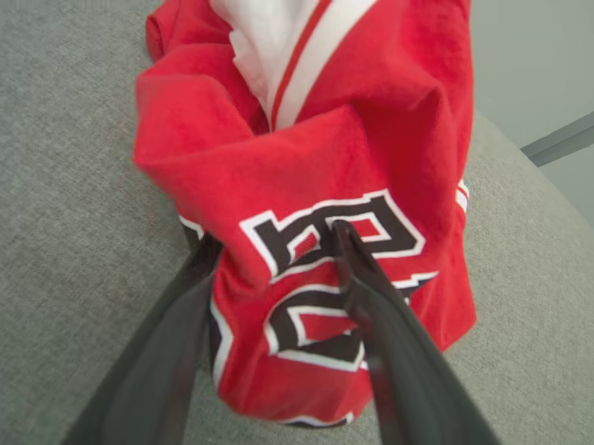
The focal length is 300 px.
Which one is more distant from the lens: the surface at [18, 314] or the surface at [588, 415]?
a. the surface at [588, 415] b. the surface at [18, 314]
a
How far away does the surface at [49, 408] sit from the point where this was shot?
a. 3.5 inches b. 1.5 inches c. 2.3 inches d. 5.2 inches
a
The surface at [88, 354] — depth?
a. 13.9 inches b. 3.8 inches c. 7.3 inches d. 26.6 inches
b
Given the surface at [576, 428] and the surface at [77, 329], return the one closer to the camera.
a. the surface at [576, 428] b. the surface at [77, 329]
b
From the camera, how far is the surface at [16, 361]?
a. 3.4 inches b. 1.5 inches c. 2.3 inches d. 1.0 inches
a
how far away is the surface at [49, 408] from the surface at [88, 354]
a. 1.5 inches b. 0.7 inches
b
